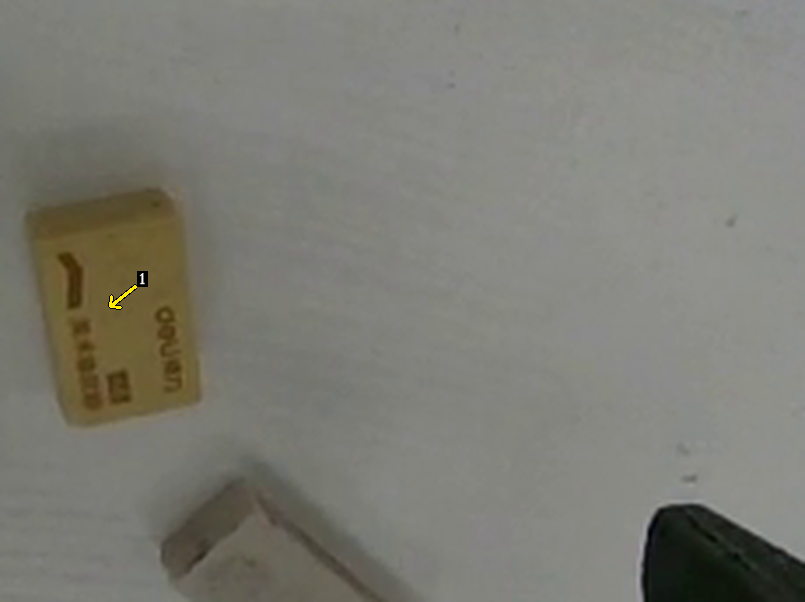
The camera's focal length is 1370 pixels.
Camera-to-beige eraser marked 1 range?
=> roughly 20.1 cm
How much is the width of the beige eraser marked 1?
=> roughly 2.2 cm
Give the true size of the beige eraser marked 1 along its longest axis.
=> roughly 3.4 cm
